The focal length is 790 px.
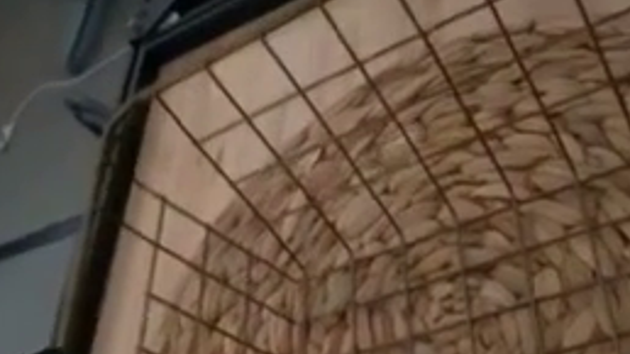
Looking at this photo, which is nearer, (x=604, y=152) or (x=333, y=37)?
(x=604, y=152)

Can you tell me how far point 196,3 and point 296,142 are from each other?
9.11 inches

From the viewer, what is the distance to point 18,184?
253.5 cm

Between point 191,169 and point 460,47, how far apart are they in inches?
7.91

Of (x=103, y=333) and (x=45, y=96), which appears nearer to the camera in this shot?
(x=103, y=333)

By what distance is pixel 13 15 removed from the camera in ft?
11.182

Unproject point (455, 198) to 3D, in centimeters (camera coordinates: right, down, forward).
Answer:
(6.8, 1.1, 38.7)

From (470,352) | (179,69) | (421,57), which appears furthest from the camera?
(179,69)

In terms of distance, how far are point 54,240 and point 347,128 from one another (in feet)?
6.285

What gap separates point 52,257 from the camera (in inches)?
85.20

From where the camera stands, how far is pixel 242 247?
1.462 feet

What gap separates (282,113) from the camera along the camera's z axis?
1.704 feet

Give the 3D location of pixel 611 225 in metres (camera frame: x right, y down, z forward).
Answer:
(0.124, 0.021, 0.333)

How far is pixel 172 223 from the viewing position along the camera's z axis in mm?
519

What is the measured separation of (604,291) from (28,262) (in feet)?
6.994

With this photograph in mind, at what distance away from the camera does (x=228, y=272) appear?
0.449 meters

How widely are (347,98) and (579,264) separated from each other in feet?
0.630

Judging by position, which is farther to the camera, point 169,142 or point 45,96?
point 45,96

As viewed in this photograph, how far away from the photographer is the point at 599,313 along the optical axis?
31.4 centimetres

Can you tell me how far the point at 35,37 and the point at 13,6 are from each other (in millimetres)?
434

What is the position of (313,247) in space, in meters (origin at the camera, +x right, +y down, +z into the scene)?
(-0.001, 0.038, 0.422)

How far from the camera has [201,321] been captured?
1.431 feet

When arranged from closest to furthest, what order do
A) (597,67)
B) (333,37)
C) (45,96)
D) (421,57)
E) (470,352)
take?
(470,352)
(597,67)
(421,57)
(333,37)
(45,96)
